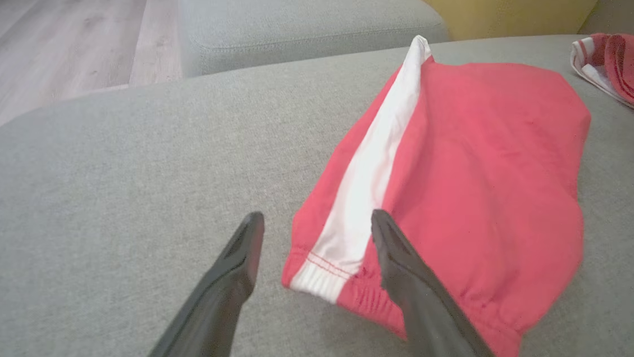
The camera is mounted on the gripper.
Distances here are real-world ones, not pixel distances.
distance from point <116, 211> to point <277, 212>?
4.5 in

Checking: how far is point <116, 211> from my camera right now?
7.4 in

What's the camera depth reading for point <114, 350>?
5.2 in

